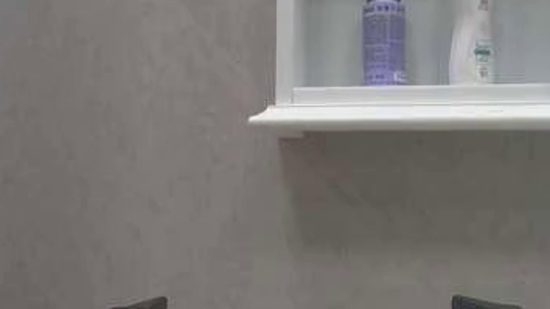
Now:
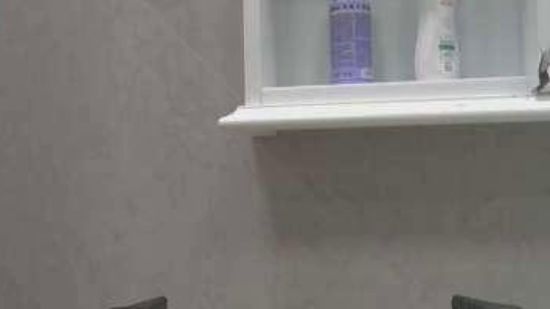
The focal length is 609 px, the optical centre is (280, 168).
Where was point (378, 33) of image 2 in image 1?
[410, 37]
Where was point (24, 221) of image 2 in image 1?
[43, 216]
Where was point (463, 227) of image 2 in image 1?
[493, 237]
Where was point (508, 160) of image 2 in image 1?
[541, 170]
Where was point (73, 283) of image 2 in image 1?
[91, 281]
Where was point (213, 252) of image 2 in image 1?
[235, 254]
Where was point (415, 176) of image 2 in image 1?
[444, 183]
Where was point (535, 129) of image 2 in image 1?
out of view
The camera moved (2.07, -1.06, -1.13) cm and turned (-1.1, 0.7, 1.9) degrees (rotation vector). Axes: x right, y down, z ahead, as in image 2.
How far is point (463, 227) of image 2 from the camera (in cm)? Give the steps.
Same point in image 1: (493, 237)
Lens distortion: small
Corrected for the turn = (493, 237) rotated by (1.1, -0.7, -1.9) degrees = (486, 218)
Disparity in x = 486 - 463 = 23 px
Pixels from centre = 486 - 280 = 206 px
Depth = (focal length * move right - pixels from centre * move ahead) / disparity = (609 * 2.07 - 206 * (-1.13)) / 23 = (1260.63 - (-232.78)) / 23 = 1493.41 / 23 = 64.9 cm
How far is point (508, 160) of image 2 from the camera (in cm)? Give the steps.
Same point in image 1: (541, 170)
Lens distortion: small
Corrected for the turn = (541, 170) rotated by (1.1, -0.7, -1.9) degrees = (532, 150)
Disparity in x = 532 - 508 = 24 px
Pixels from centre = 532 - 280 = 252 px
Depth = (focal length * move right - pixels from centre * move ahead) / disparity = (609 * 2.07 - 252 * (-1.13)) / 24 = (1260.63 - (-284.76)) / 24 = 1545.39 / 24 = 64.4 cm
